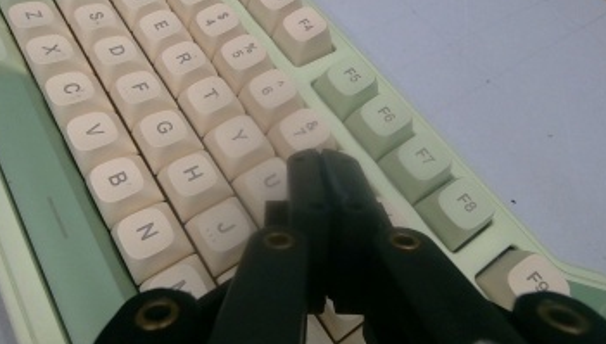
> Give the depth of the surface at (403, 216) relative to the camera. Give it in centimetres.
11.8 cm from the camera.
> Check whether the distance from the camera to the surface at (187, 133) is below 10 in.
yep
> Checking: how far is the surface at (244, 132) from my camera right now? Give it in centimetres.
12.0 cm, roughly.
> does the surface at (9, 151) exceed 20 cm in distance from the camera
nope
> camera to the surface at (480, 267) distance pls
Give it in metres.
0.116 m.
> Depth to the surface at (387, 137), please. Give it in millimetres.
About 124 mm.
